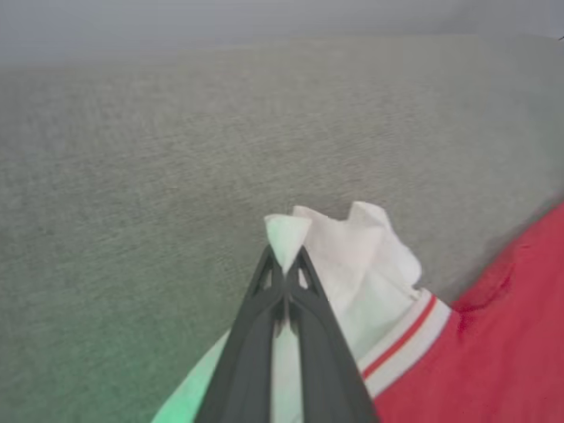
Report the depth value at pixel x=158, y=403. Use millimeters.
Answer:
122 millimeters
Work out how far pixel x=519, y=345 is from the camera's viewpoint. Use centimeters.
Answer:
18.7 centimeters
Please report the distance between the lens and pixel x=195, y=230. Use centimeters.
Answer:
14.4 centimeters
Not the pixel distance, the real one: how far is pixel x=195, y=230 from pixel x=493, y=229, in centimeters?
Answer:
22.2 centimeters
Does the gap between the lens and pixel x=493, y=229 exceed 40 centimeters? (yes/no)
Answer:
no
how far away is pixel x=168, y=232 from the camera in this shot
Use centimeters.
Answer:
14.0 centimeters
